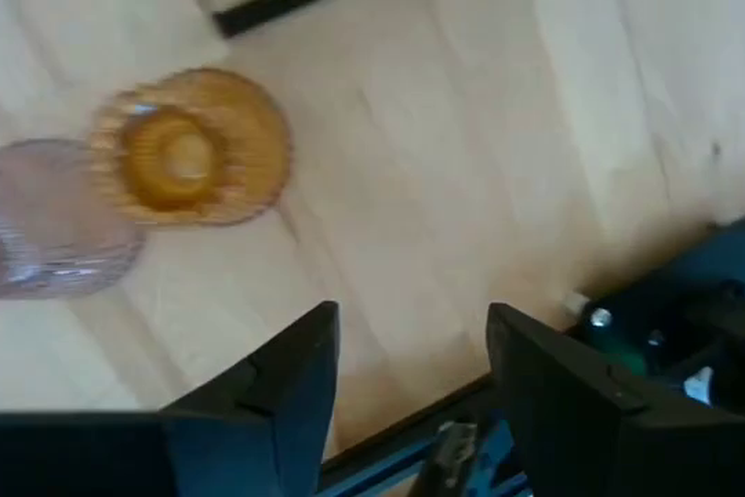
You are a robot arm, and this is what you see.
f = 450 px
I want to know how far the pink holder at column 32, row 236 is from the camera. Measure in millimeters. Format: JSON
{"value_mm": 155}
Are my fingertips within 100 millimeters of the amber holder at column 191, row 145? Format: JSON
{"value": true}
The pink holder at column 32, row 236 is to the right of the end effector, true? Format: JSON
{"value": false}
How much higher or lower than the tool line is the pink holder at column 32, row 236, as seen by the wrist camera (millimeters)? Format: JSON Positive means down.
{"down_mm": -4}
